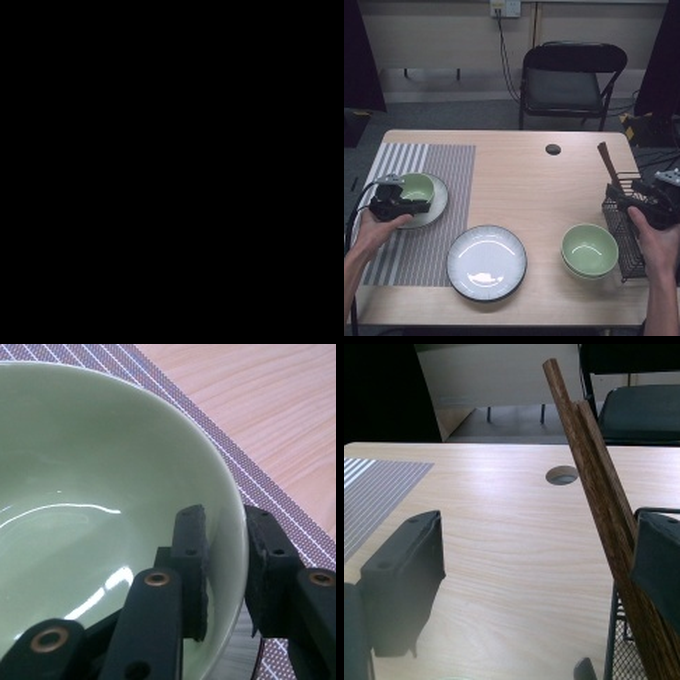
Operator: Which of the spot at pixel (100, 525) and the spot at pixel (201, 520) is at the front, depth-wise?
Robot: The spot at pixel (201, 520).
Operator: How far does the pale green bowl at (37, 484) lie from the point of view of this shot in centimetres?
Robot: 16.5 centimeters.
Operator: Next, the distance between the pale green bowl at (37, 484) and the spot at pixel (201, 520). In centimetres, please.
Robot: 10.9 centimeters.
Operator: Estimate the distance that separates the spot at pixel (45, 378) and the spot at pixel (100, 525). In centimetres, please.
Robot: 7.6 centimeters.
